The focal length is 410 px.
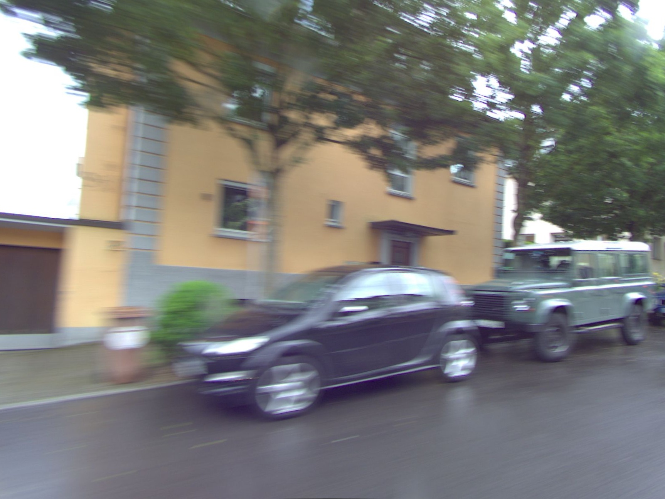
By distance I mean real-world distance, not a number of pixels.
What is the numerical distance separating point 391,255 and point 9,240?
9.54m

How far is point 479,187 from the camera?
1531cm

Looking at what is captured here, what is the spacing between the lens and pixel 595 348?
7.44m

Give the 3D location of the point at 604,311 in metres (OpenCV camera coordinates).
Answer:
(5.11, 1.12, 7.69)

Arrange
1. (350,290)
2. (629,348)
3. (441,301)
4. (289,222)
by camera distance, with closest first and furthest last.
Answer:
(441,301) → (350,290) → (629,348) → (289,222)

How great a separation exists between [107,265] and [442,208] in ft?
33.8

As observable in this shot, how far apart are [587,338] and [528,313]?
2.86 metres

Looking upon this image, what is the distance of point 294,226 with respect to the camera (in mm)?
11005

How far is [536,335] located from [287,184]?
22.8ft

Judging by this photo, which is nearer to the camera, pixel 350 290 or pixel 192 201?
pixel 350 290

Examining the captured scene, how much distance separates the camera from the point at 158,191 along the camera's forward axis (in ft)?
30.2

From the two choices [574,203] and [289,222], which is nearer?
[289,222]

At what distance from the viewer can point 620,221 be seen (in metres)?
14.4

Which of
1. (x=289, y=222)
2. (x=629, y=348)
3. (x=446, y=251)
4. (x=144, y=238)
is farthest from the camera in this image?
(x=446, y=251)

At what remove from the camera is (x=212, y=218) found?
9.81m

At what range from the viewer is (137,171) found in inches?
351

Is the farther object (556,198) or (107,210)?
(556,198)

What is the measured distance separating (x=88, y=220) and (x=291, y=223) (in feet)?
15.4

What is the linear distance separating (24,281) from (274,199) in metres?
5.99

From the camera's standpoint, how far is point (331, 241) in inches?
460

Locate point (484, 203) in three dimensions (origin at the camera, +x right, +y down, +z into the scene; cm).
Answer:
(576, -169, 1546)

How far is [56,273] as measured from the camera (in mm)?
9089

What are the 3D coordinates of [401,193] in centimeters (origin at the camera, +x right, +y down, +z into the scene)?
(221, -171, 1314)
